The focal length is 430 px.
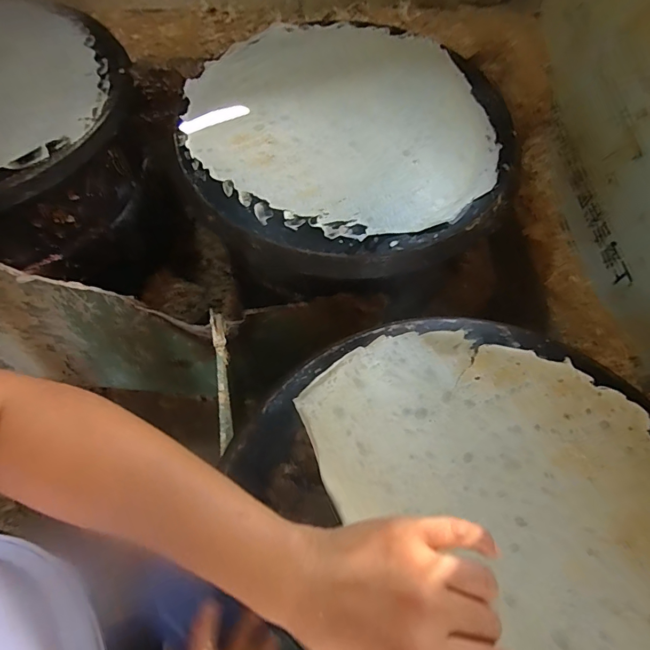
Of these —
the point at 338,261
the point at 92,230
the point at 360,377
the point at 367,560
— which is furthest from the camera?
the point at 92,230

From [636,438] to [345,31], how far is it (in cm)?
90.7

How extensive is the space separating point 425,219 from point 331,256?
16.5cm

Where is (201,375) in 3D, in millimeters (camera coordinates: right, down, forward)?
(-355, 147, 1233)

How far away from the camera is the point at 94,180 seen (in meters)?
0.852

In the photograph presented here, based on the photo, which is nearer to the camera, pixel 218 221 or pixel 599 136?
pixel 218 221

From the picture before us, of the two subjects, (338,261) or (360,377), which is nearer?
(360,377)

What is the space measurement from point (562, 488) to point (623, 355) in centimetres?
40.3

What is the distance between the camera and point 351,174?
2.323ft

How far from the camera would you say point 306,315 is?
2.971 feet

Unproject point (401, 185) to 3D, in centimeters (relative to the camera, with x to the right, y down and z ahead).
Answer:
(12.6, -22.9, 70.7)

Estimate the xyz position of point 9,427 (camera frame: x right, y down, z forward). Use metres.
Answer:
(-0.178, 0.058, 0.243)

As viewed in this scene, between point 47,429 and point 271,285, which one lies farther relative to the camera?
point 271,285

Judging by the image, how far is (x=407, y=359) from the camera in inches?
22.85

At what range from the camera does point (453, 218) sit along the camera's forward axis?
27.15 inches

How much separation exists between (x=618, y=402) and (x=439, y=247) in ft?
1.054

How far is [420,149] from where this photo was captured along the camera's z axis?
2.431ft

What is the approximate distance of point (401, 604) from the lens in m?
0.205

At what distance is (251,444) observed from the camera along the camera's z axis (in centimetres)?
52.9

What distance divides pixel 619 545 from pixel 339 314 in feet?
1.869

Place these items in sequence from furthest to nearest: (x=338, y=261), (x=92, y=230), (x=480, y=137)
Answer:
(x=92, y=230) > (x=480, y=137) > (x=338, y=261)

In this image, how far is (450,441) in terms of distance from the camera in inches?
20.62

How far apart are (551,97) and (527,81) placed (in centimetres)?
6.5
